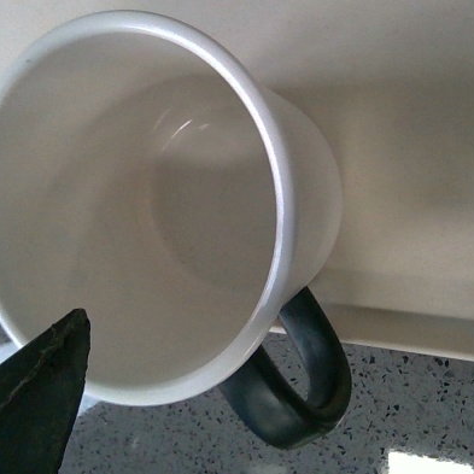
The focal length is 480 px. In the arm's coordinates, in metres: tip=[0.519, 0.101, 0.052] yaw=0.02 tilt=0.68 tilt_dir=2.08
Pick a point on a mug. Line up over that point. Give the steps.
Mug: pixel (148, 191)
Going straight down, the gripper lands at: (348, 295)
Offset right in the picture ≈ -0.080 m
Offset up in the picture ≈ 0.039 m
Picture right, in the arm's axes = (cos(yaw), sin(yaw)) = (cos(0.02), sin(0.02)) = (1.000, 0.020)
Picture up, in the arm's axes = (-sin(yaw), cos(yaw)) = (-0.020, 1.000)
Move = offset right · picture right + offset up · picture up = -0.080 · (1.000, 0.020) + 0.039 · (-0.020, 1.000) = (-0.081, 0.037) m
Goal = tip + move = (0.519, 0.101) + (-0.081, 0.037) = (0.438, 0.138) m
Distance to move = √((-0.081)² + 0.037²) = 0.089 m
Lined up to begin with (within 0.02 m)? 0.089 ≥ 0.02, so no
